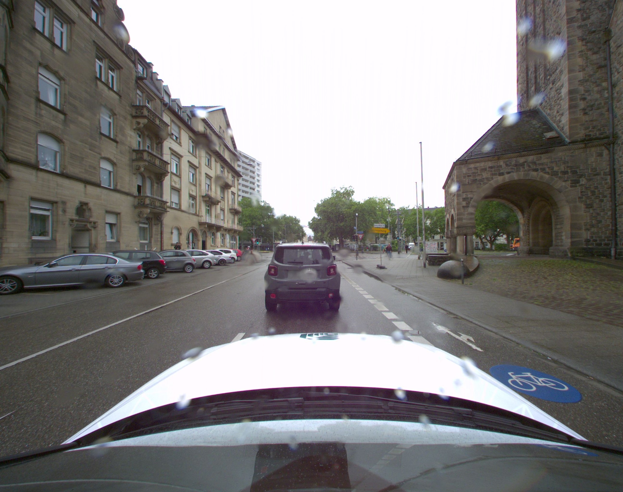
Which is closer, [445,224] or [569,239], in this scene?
[569,239]

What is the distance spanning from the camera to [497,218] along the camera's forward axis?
5406 centimetres

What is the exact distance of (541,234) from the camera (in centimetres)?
1689

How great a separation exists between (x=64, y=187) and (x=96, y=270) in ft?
27.5

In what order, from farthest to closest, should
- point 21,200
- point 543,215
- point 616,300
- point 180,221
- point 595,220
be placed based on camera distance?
point 180,221
point 543,215
point 595,220
point 21,200
point 616,300

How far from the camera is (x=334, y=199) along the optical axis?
7310 cm

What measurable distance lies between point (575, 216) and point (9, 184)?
28931 millimetres

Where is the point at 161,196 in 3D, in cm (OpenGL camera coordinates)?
(-1460, 448, -2199)

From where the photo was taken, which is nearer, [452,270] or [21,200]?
[452,270]

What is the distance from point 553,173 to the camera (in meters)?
13.2

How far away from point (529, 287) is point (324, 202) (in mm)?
70428

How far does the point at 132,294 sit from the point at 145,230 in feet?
49.9

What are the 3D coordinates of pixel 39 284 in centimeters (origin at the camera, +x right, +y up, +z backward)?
(-991, -140, -836)

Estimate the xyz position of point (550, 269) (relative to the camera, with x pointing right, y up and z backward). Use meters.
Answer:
(10.43, -1.08, -10.35)

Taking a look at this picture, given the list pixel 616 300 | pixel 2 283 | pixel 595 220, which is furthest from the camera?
pixel 595 220

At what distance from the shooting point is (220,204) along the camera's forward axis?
36712 millimetres

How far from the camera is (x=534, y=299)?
627cm

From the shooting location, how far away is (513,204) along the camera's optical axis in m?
19.0

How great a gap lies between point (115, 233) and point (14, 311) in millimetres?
13367

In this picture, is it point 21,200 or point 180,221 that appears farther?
point 180,221

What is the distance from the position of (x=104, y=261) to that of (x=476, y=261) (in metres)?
17.4

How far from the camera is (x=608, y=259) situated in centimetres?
1074

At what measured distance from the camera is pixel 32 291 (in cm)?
839
